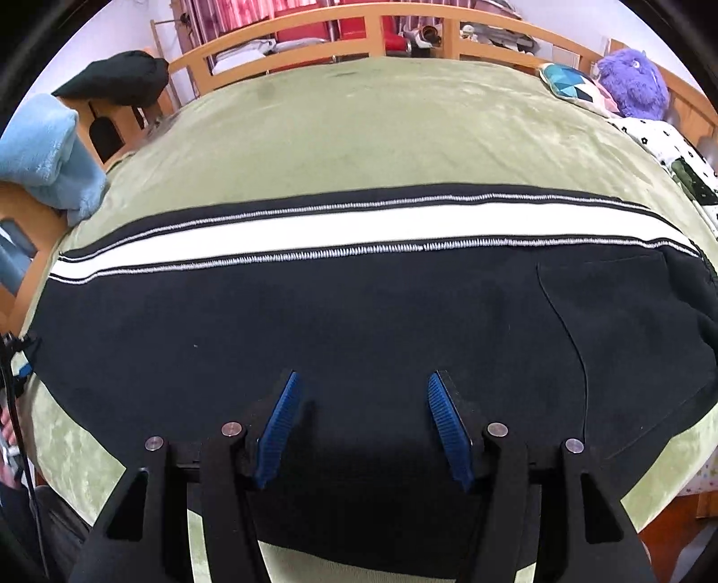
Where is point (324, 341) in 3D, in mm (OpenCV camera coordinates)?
(-23, 21, 162)

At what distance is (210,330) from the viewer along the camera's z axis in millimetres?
171

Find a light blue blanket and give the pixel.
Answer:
(50,152)

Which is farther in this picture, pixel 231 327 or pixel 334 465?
pixel 231 327

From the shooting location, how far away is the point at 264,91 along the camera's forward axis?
0.591m

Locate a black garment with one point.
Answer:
[120, 76]

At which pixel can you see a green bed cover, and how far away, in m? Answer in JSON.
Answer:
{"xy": [382, 129], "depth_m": 0.349}

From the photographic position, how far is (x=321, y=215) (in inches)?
7.95

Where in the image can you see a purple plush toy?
(632, 80)

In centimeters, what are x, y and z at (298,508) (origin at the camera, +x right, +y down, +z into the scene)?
(-3.2, 10.1, 10.8)

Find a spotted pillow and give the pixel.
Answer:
(665, 144)

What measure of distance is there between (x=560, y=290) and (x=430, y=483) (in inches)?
5.96

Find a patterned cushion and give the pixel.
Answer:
(570,84)

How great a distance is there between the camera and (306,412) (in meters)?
0.141

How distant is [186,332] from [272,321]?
72 mm

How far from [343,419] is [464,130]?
0.414 metres

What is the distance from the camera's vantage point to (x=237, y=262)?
0.636ft

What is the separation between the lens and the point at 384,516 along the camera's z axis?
103mm

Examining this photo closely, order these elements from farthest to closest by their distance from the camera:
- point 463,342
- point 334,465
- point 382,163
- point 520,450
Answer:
1. point 382,163
2. point 463,342
3. point 334,465
4. point 520,450

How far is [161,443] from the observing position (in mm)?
61

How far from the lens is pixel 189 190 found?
1.080ft

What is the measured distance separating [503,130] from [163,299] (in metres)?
0.507

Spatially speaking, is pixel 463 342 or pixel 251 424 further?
pixel 463 342
